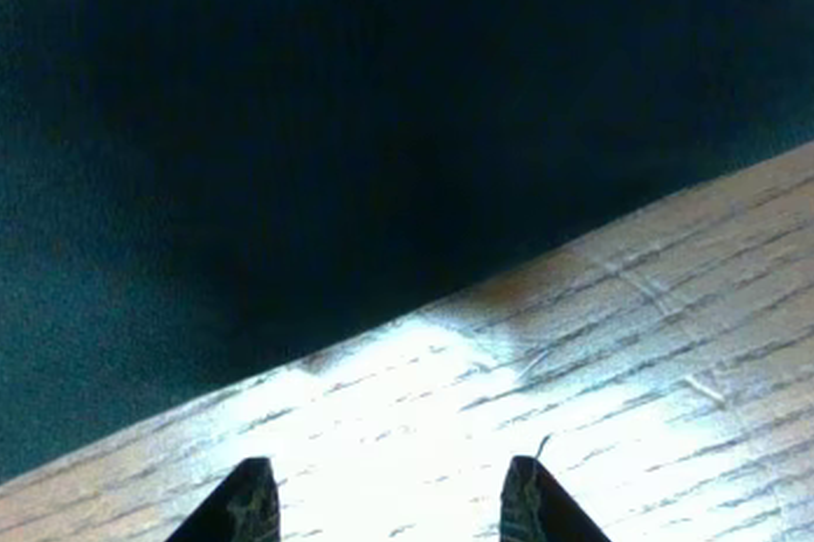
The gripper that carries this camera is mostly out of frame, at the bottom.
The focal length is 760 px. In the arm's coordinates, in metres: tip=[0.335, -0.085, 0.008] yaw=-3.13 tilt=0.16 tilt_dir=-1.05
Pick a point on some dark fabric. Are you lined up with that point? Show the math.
Dark fabric: at (134, 92)
Going straight down, the gripper lands at: (401, 430)
Error right in the image ≈ -0.035 m
Error up in the image ≈ 0.050 m
Image right, in the arm's axes = (cos(yaw), sin(yaw)) = (cos(-3.13), sin(-3.13)) = (-1.000, -0.012)
Image up, in the arm's axes = (-sin(yaw), cos(yaw)) = (0.012, -1.000)
Move = error right * image right + error up * image up = -0.035 * (-1.000, -0.012) + 0.050 * (0.012, -1.000) = (0.036, -0.050) m
New position = tip + move = (0.335, -0.085) + (0.036, -0.050) = (0.371, -0.135) m
Distance to move = sqrt(0.036^2 + (-0.050)^2) = 0.062 m
Lined up (within 0.02 m)? 0.062 >= 0.02, so no
